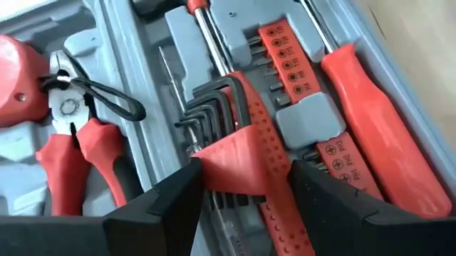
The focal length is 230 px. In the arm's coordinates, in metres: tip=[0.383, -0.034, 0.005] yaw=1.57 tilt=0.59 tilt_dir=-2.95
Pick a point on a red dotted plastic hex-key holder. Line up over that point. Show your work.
Red dotted plastic hex-key holder: pixel (245, 160)
Spot straight below the gripper: (251, 170)
Gap right in the picture ≈ -0.002 m
Gap up in the picture ≈ 0.004 m
Picture right, in the arm's axes = (cos(yaw), sin(yaw)) = (cos(1.57), sin(1.57)) = (0.001, 1.000)
Picture up, in the arm's axes = (-sin(yaw), cos(yaw)) = (-1.000, 0.001)
Move = gap right × picture right + gap up × picture up = -0.002 × (0.001, 1.000) + 0.004 × (-1.000, 0.001) = (-0.004, -0.002) m
New position = tip + move = (0.383, -0.034) + (-0.004, -0.002) = (0.379, -0.036) m
Length of the move = √((-0.004)² + (-0.002)²) = 0.004 m
Lined up before moving (within 0.02 m)? 0.004 < 0.02, so yes
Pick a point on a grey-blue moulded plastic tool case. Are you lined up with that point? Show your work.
Grey-blue moulded plastic tool case: pixel (152, 116)
Spot straight below the gripper: (251, 170)
Gap right in the picture ≈ -0.050 m
Gap up in the picture ≈ 0.028 m
Picture right, in the arm's axes = (cos(yaw), sin(yaw)) = (cos(1.57), sin(1.57)) = (0.001, 1.000)
Picture up, in the arm's axes = (-sin(yaw), cos(yaw)) = (-1.000, 0.001)
Move = gap right × picture right + gap up × picture up = -0.050 × (0.001, 1.000) + 0.028 × (-1.000, 0.001) = (-0.028, -0.050) m
New position = tip + move = (0.383, -0.034) + (-0.028, -0.050) = (0.355, -0.084) m
Length of the move = √((-0.028)² + (-0.050)²) = 0.057 m
Lined up (within 0.02 m)? 0.057 ≥ 0.02, so no
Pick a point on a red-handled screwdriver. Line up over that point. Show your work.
Red-handled screwdriver: pixel (374, 131)
Spot straight below the gripper: (251, 170)
Gap right in the picture ≈ 0.057 m
Gap up in the picture ≈ 0.017 m
Picture right, in the arm's axes = (cos(yaw), sin(yaw)) = (cos(1.57), sin(1.57)) = (0.001, 1.000)
Picture up, in the arm's axes = (-sin(yaw), cos(yaw)) = (-1.000, 0.001)
Move = gap right × picture right + gap up × picture up = 0.057 × (0.001, 1.000) + 0.017 × (-1.000, 0.001) = (-0.017, 0.057) m
New position = tip + move = (0.383, -0.034) + (-0.017, 0.057) = (0.366, 0.023) m
Length of the move = √((-0.017)² + 0.057²) = 0.059 m
Lined up before moving (within 0.02 m)? 0.059 ≥ 0.02, so no
